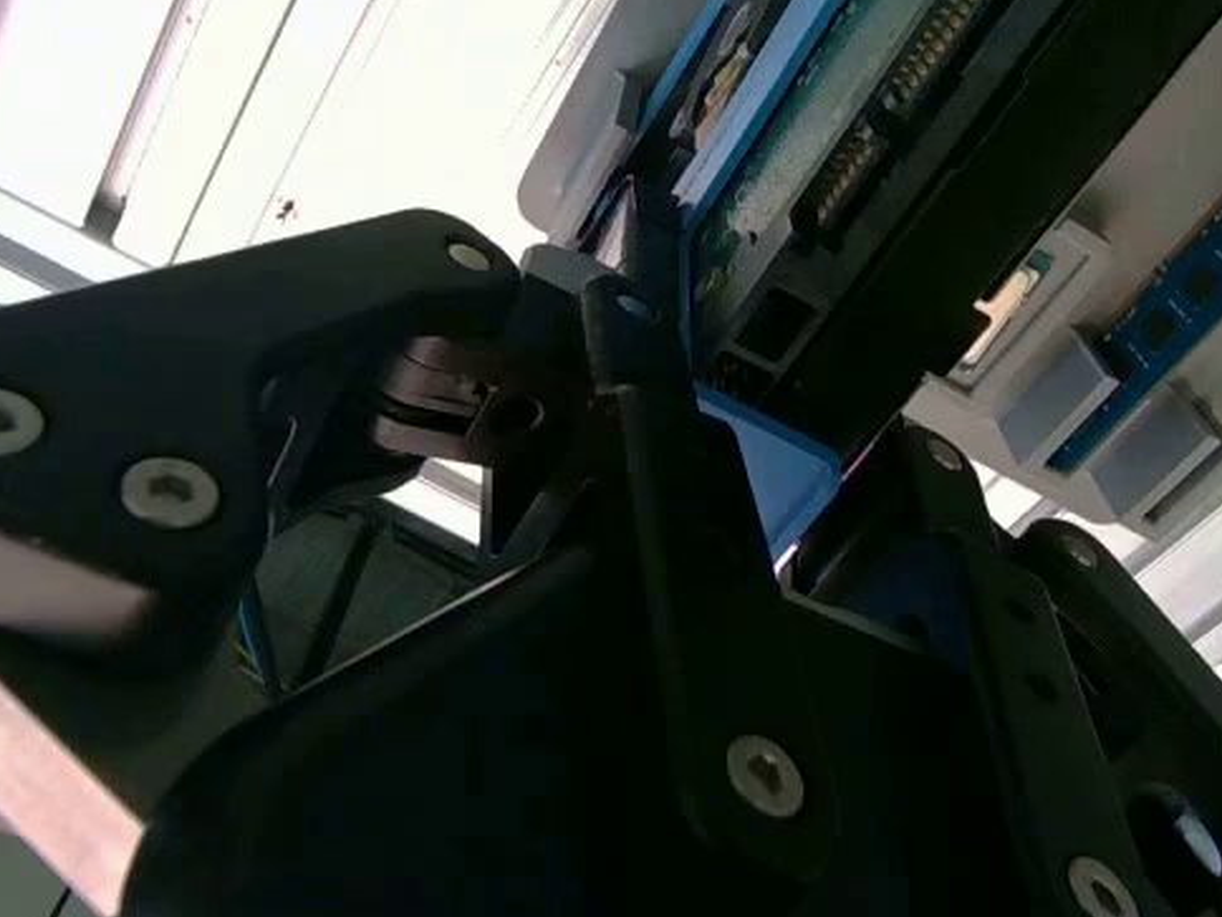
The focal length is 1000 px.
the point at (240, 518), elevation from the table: 19.4cm
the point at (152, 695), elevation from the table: 20.3cm
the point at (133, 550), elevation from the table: 20.0cm
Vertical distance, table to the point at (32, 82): 0.0cm
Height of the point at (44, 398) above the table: 18.9cm
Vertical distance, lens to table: 24.8cm
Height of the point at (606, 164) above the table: 2.5cm
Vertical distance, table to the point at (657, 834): 20.9cm
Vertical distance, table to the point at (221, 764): 21.0cm
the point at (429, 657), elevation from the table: 19.7cm
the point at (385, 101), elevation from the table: 0.0cm
